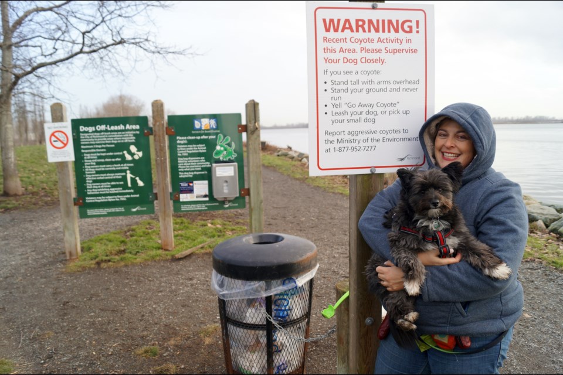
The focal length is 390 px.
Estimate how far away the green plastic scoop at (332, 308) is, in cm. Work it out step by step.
Edge pixels: (322, 315), (349, 294)
Real span ≈ 26.6 cm
Span in pixels = √((349 − 322)² + (315 − 294)²) = 34 px
Depth = focal length × real span / span in pixels = 390 × 26.6 / 34 = 305.1 cm
